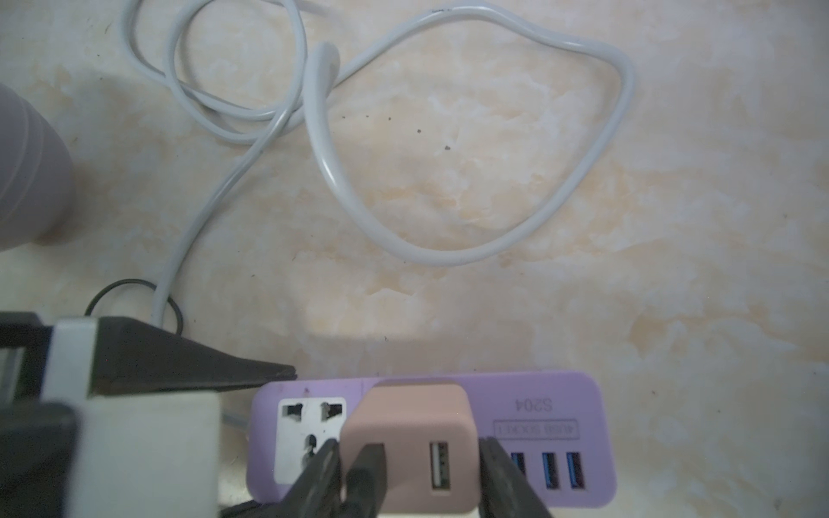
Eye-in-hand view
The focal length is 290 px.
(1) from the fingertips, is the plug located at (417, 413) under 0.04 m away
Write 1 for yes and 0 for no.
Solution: 1
